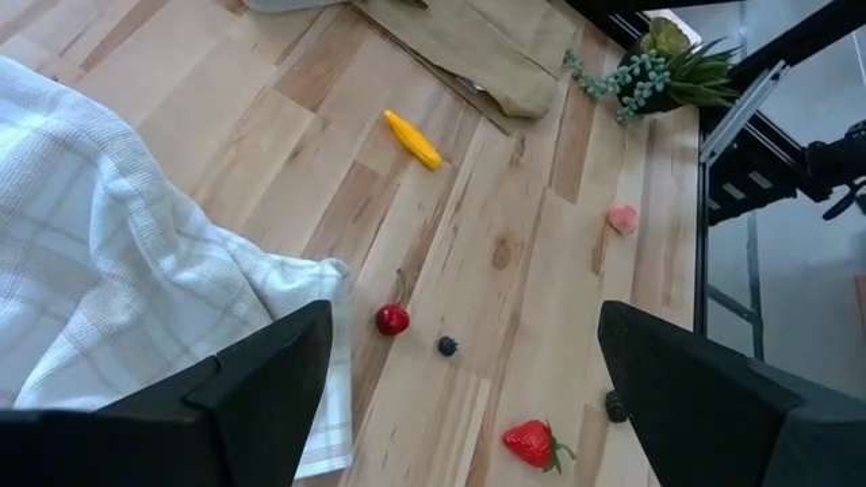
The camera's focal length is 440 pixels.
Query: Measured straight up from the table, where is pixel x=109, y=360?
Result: Approx. 0.040 meters.
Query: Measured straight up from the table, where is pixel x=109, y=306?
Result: Approx. 0.041 meters.
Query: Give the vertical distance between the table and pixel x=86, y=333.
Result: Approx. 0.043 meters.
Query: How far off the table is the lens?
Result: Approx. 0.310 meters.
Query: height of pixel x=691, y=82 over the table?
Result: Approx. 0.081 meters.
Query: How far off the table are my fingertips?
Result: Approx. 0.216 meters.
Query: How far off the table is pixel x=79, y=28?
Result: Approx. 0.000 meters.
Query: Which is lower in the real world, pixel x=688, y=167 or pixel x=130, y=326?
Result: Pixel x=688, y=167.
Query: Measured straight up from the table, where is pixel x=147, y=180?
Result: Approx. 0.070 meters.
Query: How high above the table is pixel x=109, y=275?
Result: Approx. 0.044 meters.
